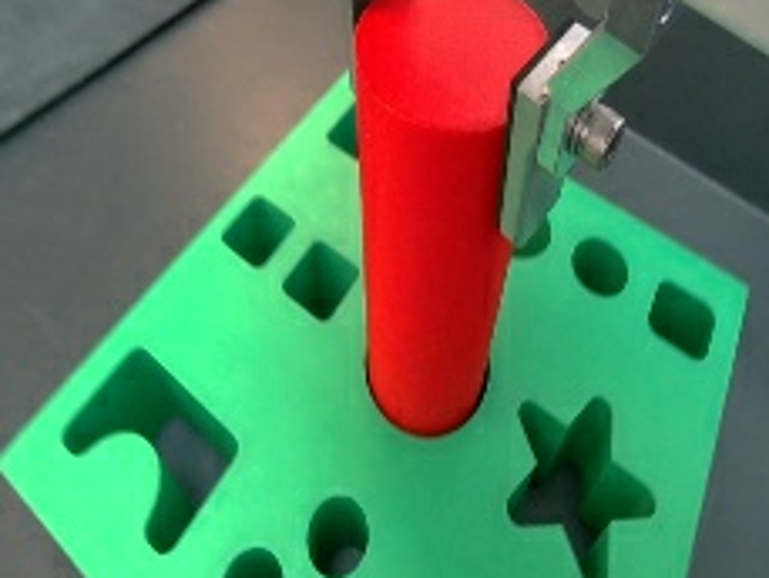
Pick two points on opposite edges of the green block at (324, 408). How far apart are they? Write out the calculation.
Physical size ≈ 23.5 cm
Edge pixels: (126, 319), (687, 571)
Size in pixels = √((687 - 126)² + (571 - 319)²) = 615 px
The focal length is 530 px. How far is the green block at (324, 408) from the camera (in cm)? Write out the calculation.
Depth = focal length × physical size / size in pixels = 530 × 23.5 / 615 = 20.3 cm
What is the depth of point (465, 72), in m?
0.128
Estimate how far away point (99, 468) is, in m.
0.195
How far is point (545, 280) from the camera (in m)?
0.244
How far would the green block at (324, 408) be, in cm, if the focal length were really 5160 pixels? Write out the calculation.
Depth = focal length × physical size / size in pixels = 5160 × 23.5 / 615 = 197.2 cm
